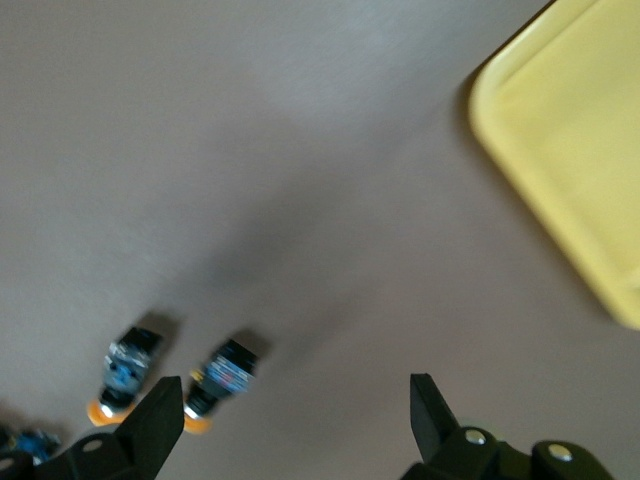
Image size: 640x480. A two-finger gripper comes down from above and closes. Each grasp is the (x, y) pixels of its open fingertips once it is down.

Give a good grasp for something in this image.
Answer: [[188, 359], [238, 393]]

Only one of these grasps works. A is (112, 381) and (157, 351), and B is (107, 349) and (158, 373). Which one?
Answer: B

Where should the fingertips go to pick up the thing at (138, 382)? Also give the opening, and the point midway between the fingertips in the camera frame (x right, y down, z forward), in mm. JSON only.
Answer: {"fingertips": [[104, 359], [159, 380]], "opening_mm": 52, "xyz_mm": [-170, 115, 344]}

